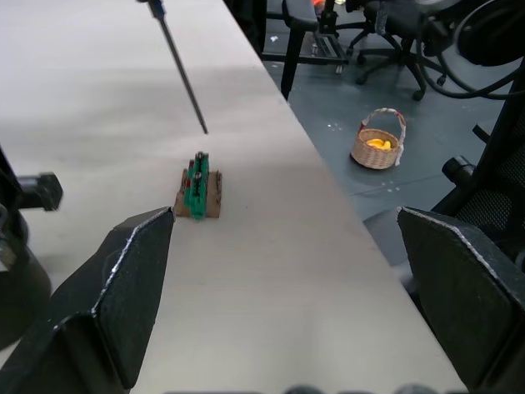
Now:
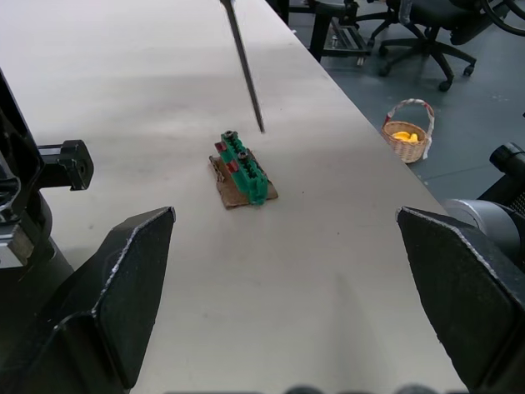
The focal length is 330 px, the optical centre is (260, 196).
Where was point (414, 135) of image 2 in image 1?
[387, 142]
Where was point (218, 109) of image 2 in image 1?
[180, 131]
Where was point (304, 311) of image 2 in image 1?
[232, 305]
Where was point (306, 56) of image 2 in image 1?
[266, 79]
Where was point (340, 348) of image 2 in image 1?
[256, 333]
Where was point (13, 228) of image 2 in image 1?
[1, 243]
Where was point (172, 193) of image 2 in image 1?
[134, 207]
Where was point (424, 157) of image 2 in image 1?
[396, 164]
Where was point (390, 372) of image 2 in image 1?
[291, 351]
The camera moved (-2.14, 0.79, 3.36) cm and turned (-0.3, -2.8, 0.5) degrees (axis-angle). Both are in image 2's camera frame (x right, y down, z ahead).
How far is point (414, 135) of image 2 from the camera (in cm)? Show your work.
Same point in image 1: (387, 142)
Lens distortion: small
Corrected for the turn = (387, 142) rotated by (0.3, 2.8, -0.5) degrees = (406, 138)
Parallax in x = 406 − 414 = -8 px, too small to triangulate
Depth by eye ≈ 134.5 cm
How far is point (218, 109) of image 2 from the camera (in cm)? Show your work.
Same point in image 1: (180, 131)
Lens distortion: small
Corrected for the turn = (180, 131) rotated by (0.3, 2.8, -0.5) degrees = (196, 131)
Parallax in x = 196 − 218 = -22 px
Pixels from centre = 196 − 260 = -64 px
Depth = (focal length × move right − pixels from centre × move ahead) ÷ parallax = (330 × (-2.14) − (-64) × 3.36) ÷ (-22) = (-706.2 − (-215.04)) ÷ (-22) = -491.16 ÷ (-22) = 22.3 cm
